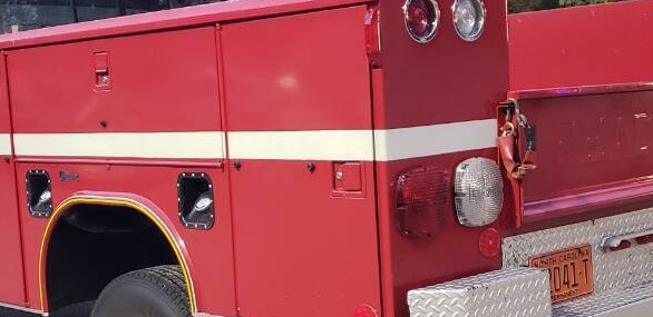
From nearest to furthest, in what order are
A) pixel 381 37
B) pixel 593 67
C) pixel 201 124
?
pixel 381 37, pixel 201 124, pixel 593 67

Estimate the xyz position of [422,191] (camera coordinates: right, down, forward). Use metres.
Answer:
(0.29, 0.10, 3.32)

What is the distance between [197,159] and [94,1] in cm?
261

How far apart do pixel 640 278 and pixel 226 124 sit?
5.65 ft

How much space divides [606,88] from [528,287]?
1013 mm

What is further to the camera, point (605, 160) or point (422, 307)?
point (605, 160)

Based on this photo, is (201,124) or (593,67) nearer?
(201,124)

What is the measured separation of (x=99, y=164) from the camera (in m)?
4.26

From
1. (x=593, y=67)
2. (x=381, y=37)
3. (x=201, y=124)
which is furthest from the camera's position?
(x=593, y=67)

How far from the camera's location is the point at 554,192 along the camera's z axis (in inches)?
155

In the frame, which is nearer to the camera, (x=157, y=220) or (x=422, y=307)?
(x=422, y=307)

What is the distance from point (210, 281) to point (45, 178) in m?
1.16

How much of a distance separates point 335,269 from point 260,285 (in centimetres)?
35

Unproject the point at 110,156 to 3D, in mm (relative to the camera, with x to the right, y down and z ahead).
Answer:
(-821, -8, 4202)

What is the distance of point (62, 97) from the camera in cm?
440

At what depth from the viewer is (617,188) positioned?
13.8 ft

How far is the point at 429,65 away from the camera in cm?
338

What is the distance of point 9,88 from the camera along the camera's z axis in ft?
15.4

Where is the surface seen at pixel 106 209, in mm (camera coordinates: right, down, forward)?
(-916, 213, 4579)

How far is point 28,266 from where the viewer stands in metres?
4.70

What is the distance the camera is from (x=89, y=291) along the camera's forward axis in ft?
16.0

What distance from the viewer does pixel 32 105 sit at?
180 inches

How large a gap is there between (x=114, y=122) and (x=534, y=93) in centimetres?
155
